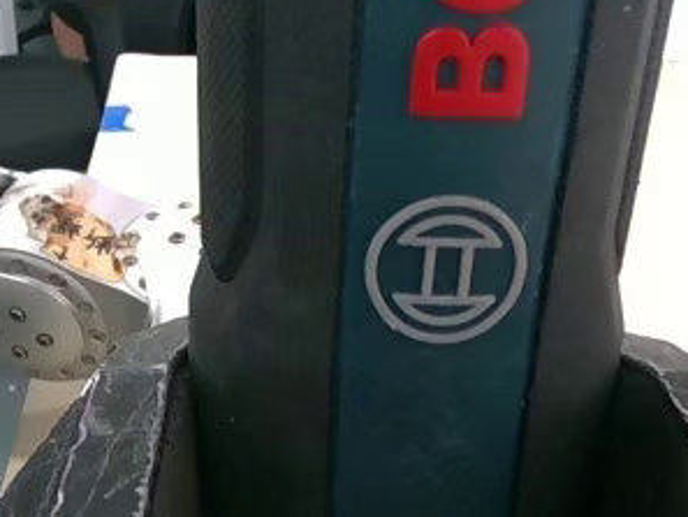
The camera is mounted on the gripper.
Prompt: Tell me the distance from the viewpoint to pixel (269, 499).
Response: 7.6 centimetres

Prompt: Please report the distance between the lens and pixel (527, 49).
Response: 6.1 centimetres

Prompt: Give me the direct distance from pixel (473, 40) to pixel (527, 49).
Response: 0.4 centimetres

